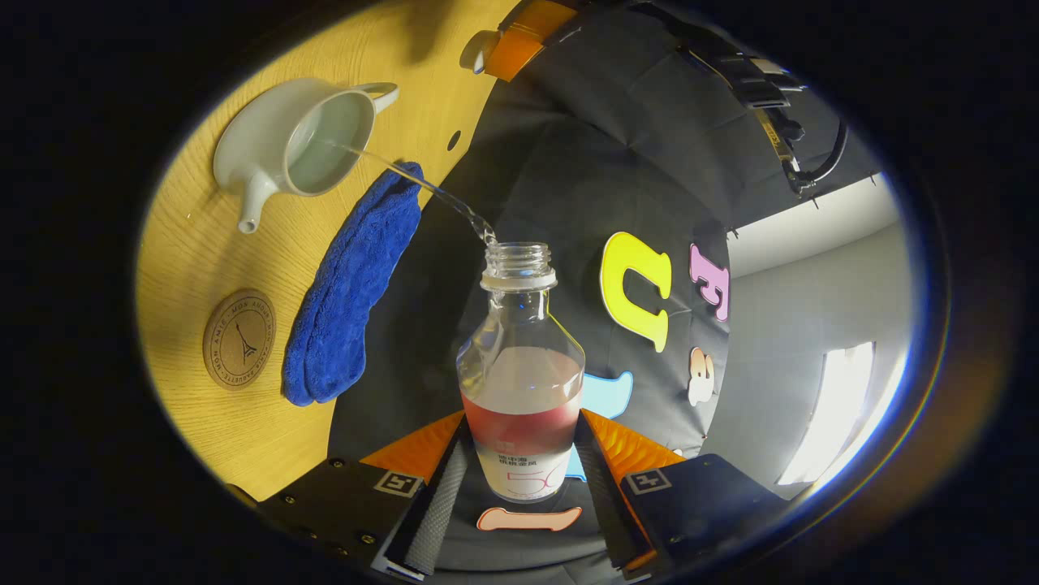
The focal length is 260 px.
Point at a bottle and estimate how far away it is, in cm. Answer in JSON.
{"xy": [521, 356], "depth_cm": 10.1}
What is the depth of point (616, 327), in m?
0.63
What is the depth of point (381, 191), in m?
0.26
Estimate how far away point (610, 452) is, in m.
0.09
